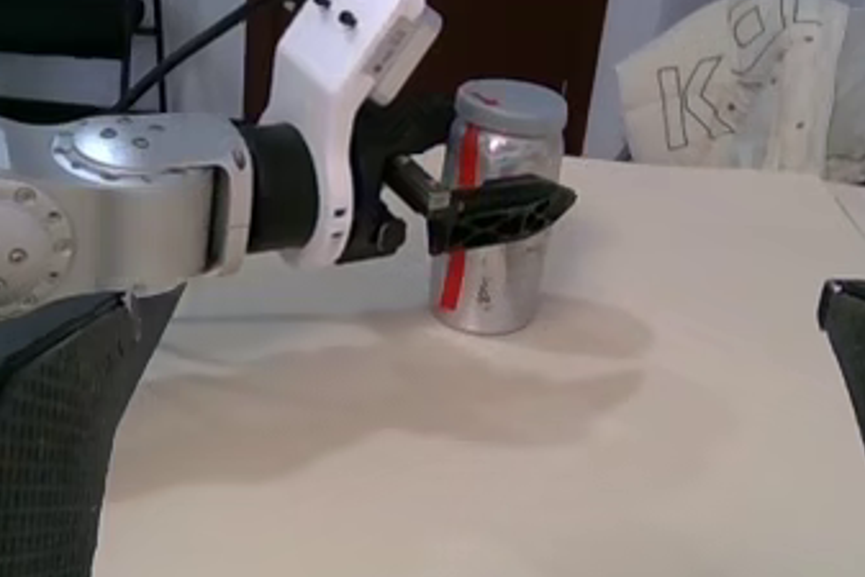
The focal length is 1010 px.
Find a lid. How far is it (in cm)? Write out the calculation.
Location: (522, 108)
Edge pixels: (457, 98), (566, 116)
Size in the image = sqrt((566 - 457)^2 + (116 - 98)^2) = 110 px
Real size: about 4.7 cm
Distance from the camera = focal length * real size / size in the image = 1010 * 4.7 / 110 = 43.2 cm
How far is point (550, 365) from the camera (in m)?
0.45
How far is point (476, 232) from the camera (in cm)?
41.0
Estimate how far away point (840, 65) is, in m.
1.17
